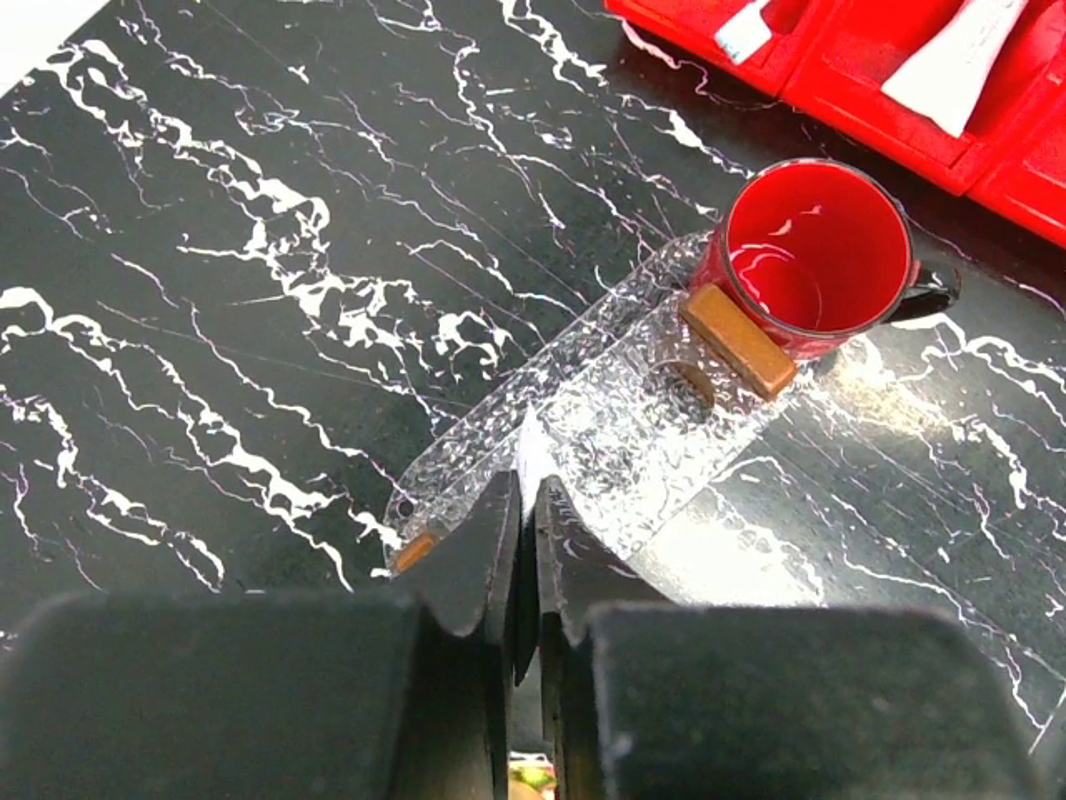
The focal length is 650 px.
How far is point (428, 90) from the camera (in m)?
0.41
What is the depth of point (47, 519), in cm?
35.3
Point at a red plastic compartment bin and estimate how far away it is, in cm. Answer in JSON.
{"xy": [868, 37], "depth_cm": 41.7}
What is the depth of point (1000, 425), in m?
0.37
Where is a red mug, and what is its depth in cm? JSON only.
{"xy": [811, 254], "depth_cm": 35.9}
